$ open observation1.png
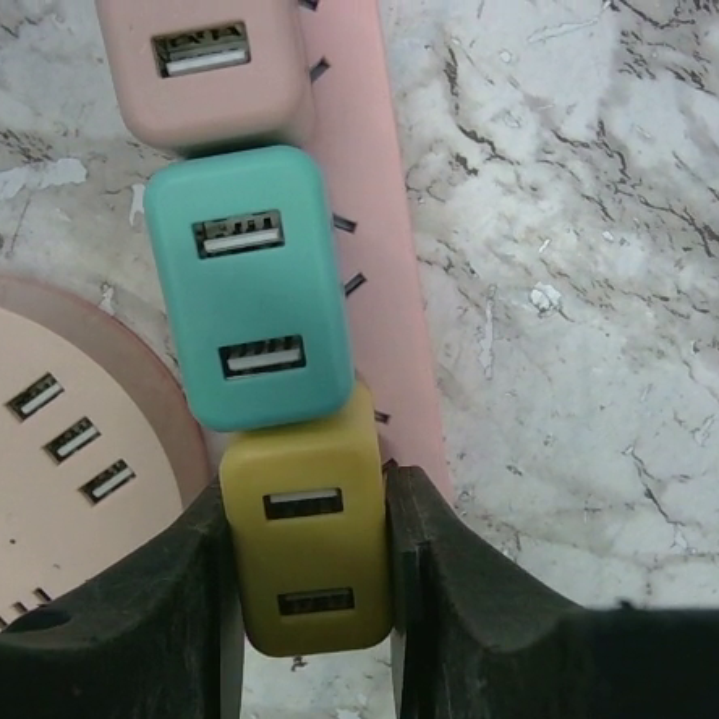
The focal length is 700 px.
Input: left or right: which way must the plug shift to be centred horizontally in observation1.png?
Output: right
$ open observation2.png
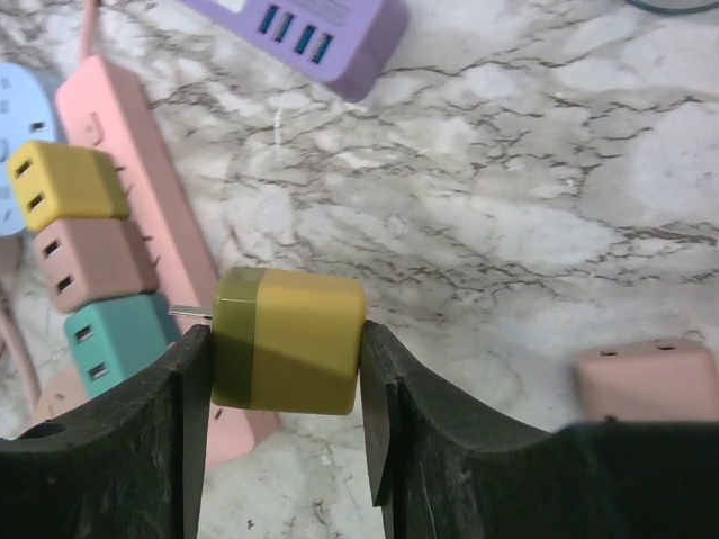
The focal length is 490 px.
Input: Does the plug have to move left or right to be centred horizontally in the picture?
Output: right
